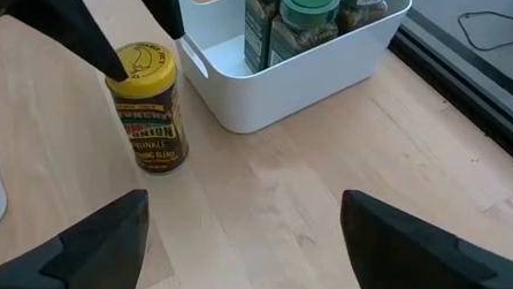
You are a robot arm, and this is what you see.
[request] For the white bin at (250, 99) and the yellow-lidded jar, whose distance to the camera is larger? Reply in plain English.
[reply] The white bin is farther.
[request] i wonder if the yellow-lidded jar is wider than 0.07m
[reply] No.
